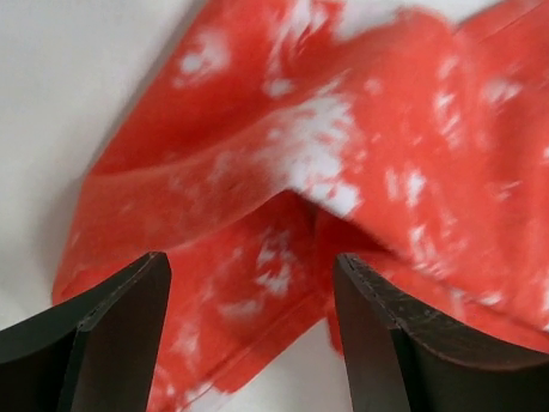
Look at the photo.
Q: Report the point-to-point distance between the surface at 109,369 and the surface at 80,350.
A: 1.6 cm
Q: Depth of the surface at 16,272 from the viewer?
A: 19.8 cm
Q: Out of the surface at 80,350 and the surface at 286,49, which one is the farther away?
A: the surface at 286,49
